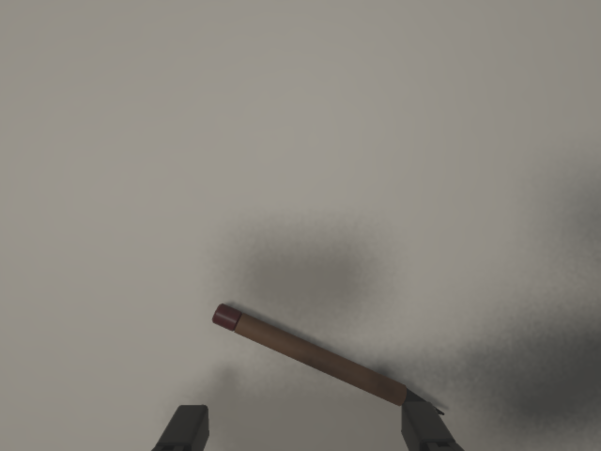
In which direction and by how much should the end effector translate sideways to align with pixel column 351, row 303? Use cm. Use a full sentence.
Relative to the jaws, the side-to-side position of pixel column 351, row 303 is 2.4 centimetres to the right.
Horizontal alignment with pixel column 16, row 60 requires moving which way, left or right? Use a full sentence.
To reach pixel column 16, row 60, the hand has to go left.
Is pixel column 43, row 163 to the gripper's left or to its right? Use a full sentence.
Compared with the jaws, pixel column 43, row 163 is off to the left.
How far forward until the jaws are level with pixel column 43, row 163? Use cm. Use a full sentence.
To be level with pixel column 43, row 163, the gripper must still advance 6.1 centimetres.
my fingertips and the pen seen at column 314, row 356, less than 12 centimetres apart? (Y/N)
Y
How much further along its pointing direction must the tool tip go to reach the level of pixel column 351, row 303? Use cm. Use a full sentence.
Counting only the direction the gripper points, pixel column 351, row 303 is ahead of the jaw tips by 5.6 centimetres.
